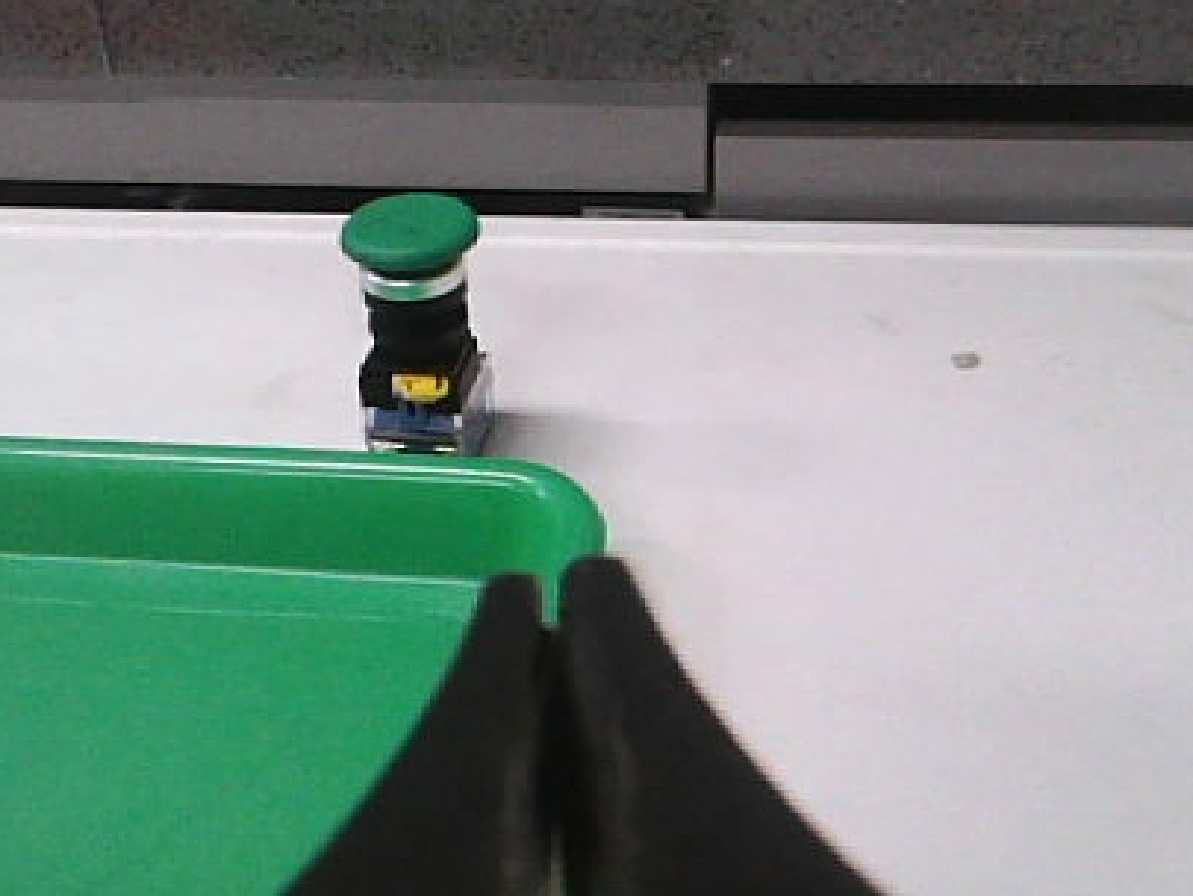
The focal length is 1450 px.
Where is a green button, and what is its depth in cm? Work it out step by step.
Pixel: (410, 234)
Opposite edges: (343, 234), (478, 234)
Size in pixels = 478 - 343 = 135 px
Physical size ≈ 3.6 cm
Depth = focal length * physical size / size in pixels = 1450 * 3.6 / 135 = 38.7 cm
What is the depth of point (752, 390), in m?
0.45
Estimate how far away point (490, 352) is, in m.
0.48
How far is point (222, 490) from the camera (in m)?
0.39
